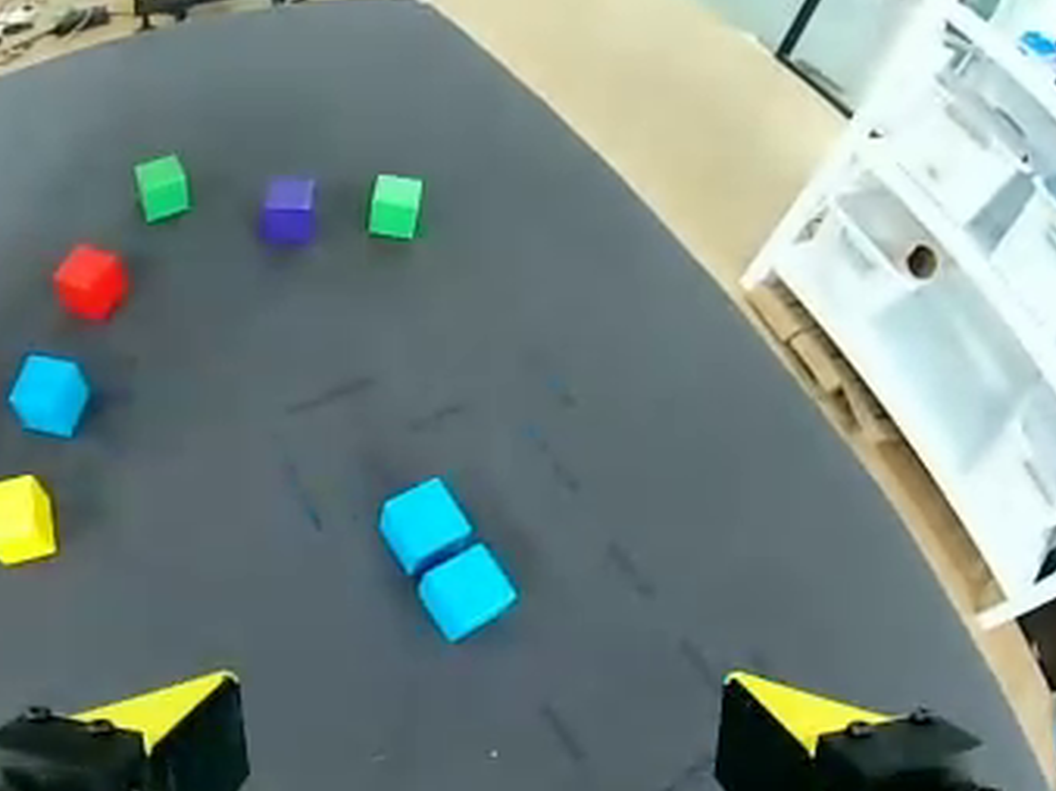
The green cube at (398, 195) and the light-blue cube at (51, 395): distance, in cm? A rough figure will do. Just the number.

25

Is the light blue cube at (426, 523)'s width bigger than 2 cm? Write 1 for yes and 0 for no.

1

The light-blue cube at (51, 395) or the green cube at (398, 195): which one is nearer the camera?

light-blue cube

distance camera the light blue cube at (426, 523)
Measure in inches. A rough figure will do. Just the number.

12

